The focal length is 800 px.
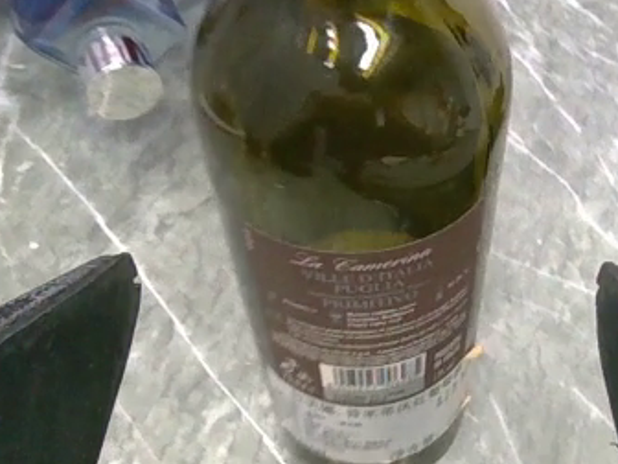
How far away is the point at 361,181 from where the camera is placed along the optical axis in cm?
15.5

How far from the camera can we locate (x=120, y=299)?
14.6cm

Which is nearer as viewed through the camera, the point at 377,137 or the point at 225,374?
the point at 377,137

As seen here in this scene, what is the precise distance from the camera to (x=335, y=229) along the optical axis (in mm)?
166

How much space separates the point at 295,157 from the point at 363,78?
0.020 metres

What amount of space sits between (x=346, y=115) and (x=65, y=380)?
65mm

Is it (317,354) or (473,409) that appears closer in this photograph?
(317,354)

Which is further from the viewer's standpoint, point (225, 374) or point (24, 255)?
point (24, 255)

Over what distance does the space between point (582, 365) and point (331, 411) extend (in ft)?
0.631

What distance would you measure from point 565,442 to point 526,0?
353 millimetres

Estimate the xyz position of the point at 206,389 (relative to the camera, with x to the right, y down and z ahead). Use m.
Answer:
(-0.043, 0.068, 0.359)

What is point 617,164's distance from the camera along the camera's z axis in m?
0.466

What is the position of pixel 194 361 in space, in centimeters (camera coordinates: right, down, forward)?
(-5.0, 5.7, 36.8)

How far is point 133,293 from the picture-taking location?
0.509 ft

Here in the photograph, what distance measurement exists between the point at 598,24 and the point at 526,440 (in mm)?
344

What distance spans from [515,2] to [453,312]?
17.01 inches

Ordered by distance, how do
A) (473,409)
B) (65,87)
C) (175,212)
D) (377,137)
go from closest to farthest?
(377,137) < (473,409) < (175,212) < (65,87)

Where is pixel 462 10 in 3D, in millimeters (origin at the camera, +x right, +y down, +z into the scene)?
(30, -44, 152)

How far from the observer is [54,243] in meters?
0.406

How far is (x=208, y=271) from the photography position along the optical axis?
400 mm

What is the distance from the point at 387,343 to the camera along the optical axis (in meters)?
0.200

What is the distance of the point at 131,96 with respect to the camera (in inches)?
14.90

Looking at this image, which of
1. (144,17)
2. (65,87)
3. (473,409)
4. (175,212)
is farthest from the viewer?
(65,87)
